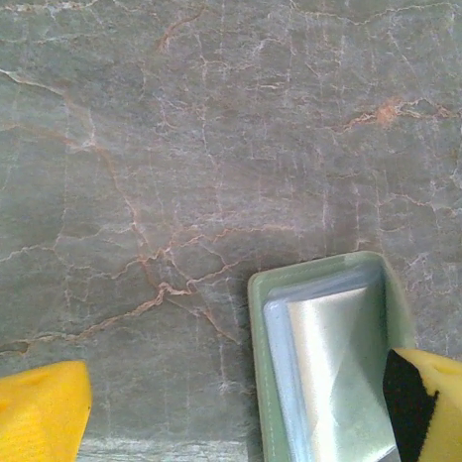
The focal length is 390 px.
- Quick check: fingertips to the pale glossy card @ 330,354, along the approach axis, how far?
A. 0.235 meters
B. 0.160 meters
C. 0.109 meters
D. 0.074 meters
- D
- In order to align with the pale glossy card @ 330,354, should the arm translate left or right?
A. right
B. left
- A
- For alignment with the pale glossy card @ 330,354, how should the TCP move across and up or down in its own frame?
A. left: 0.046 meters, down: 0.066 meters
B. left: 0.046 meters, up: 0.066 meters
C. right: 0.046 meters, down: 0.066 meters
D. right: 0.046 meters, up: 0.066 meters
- C
